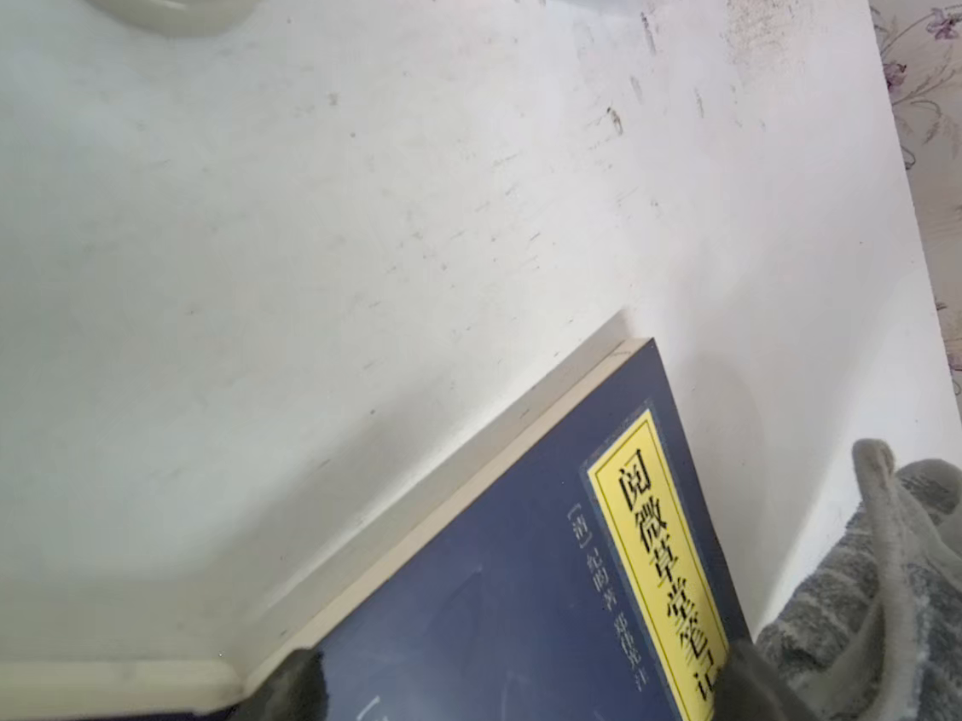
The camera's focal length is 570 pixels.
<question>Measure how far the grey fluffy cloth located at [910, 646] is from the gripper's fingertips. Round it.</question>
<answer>12 centimetres.</answer>
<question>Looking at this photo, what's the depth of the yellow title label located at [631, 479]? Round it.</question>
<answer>16 centimetres.</answer>
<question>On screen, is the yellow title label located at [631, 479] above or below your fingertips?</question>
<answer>Above.</answer>
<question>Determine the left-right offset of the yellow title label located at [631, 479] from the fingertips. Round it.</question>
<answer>Right: 3 centimetres.</answer>
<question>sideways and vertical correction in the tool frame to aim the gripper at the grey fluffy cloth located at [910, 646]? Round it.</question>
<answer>Right: 10 centimetres; down: 5 centimetres.</answer>
